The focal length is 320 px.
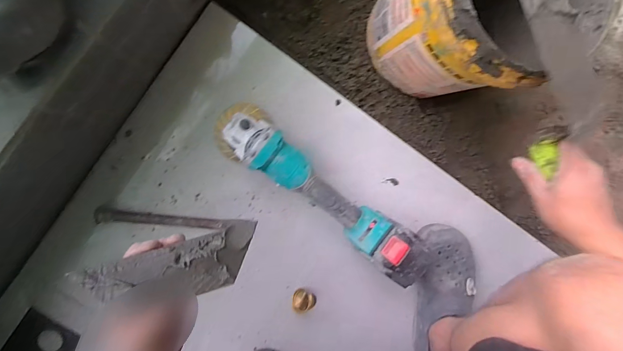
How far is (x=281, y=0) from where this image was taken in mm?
565

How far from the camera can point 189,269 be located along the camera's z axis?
1.015ft

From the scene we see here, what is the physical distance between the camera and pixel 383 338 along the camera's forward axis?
0.603 m

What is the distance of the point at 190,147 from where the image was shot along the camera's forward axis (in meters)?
0.533

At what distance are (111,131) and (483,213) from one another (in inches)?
25.32

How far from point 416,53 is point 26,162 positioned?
0.509 metres

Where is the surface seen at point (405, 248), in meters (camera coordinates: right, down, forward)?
(0.134, 0.103, 0.458)

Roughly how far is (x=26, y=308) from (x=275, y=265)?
1.296 ft

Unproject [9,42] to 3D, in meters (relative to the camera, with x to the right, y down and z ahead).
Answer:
(-0.266, -0.117, 0.283)

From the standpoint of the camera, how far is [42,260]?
1.683 feet

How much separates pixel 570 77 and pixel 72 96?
1.866 feet

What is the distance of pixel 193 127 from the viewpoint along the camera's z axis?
0.530 meters

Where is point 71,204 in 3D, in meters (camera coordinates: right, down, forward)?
(-0.374, 0.045, 0.499)

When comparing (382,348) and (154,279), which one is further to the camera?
(382,348)

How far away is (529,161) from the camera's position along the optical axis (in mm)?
440

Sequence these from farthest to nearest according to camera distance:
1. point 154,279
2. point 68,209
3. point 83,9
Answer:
1. point 68,209
2. point 83,9
3. point 154,279

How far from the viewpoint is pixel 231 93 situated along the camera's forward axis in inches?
21.12

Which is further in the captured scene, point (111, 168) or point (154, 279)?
point (111, 168)

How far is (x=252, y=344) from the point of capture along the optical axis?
0.559 meters

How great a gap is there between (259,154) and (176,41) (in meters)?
0.223

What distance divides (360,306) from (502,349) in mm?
380

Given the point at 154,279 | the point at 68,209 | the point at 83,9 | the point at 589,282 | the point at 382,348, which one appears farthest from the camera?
the point at 382,348

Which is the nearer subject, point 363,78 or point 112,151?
point 112,151
